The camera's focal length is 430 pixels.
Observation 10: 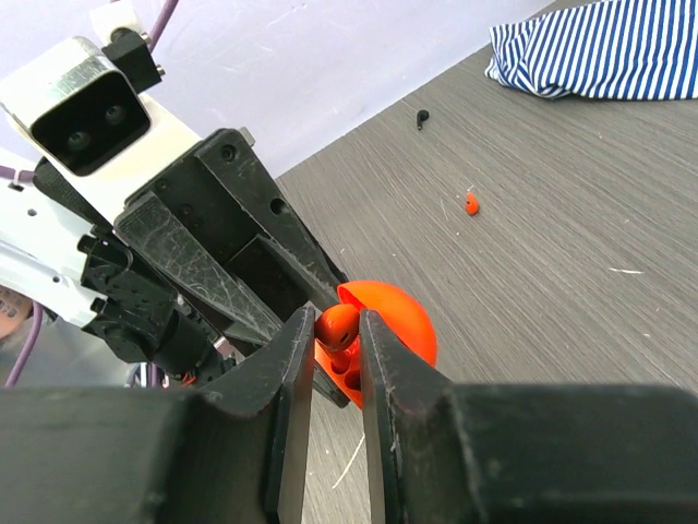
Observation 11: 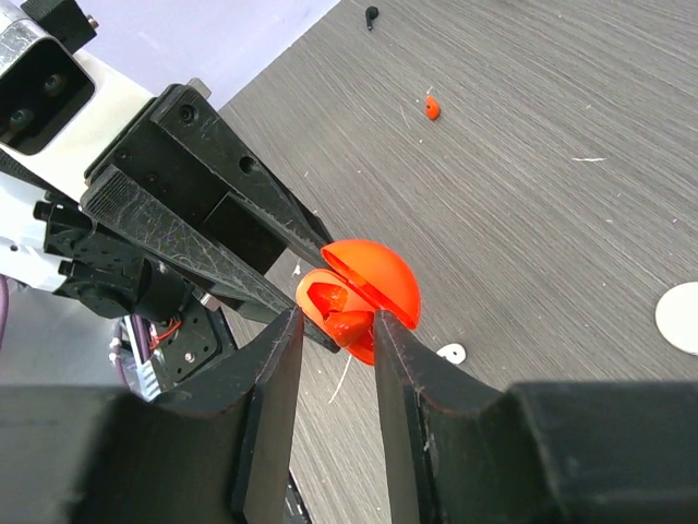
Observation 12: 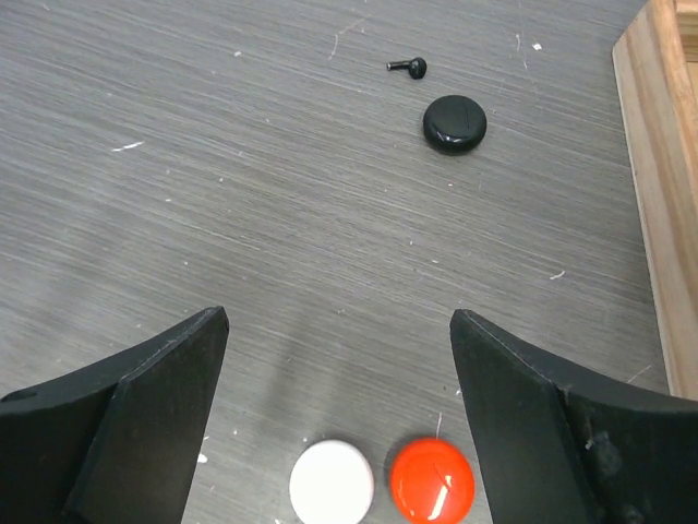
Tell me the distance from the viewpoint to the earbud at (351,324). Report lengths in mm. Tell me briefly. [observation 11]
About 166 mm.
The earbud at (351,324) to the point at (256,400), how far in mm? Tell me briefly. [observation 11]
About 94 mm.
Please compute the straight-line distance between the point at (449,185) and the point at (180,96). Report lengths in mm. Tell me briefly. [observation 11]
About 293 mm, straight-line.
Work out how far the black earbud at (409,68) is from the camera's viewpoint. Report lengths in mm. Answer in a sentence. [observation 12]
It's roughly 356 mm from the lens.
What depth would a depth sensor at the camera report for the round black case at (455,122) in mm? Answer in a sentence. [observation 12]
It's 324 mm away.
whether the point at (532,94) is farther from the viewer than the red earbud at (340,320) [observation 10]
yes
